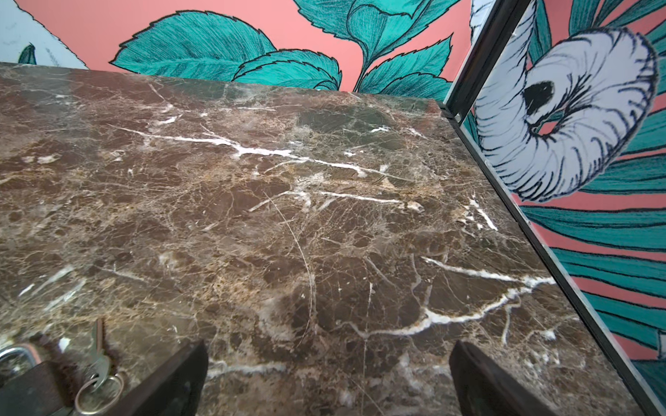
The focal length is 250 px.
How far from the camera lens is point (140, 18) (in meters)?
0.328

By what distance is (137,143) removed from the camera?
0.250 metres

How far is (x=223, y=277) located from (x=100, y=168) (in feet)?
0.538

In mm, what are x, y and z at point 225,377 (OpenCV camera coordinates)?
(-63, 93, 139)

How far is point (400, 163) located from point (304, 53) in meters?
0.227

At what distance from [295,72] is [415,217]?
0.967ft

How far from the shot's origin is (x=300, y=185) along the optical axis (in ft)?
0.804

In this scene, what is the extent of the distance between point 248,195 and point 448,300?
0.189 m

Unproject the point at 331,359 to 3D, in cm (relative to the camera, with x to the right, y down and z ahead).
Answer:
(-0.1, 9.0, 15.4)

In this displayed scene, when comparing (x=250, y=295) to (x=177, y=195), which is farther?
(x=177, y=195)

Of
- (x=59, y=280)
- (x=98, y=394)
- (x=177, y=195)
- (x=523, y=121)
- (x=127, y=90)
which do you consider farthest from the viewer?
(x=523, y=121)

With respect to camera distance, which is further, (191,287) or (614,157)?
(614,157)

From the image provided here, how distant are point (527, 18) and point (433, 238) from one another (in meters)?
0.325

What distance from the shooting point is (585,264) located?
26.2cm

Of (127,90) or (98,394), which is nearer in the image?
(98,394)

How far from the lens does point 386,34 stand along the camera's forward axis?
14.67 inches

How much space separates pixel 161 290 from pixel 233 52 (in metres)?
0.337

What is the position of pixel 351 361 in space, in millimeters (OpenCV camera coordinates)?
(12, 92, 155)

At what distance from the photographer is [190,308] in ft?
0.526

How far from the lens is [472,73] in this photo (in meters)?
0.401

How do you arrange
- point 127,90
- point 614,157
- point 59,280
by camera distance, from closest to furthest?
1. point 59,280
2. point 614,157
3. point 127,90

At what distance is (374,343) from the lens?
164mm

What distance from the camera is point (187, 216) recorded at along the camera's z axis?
0.670ft
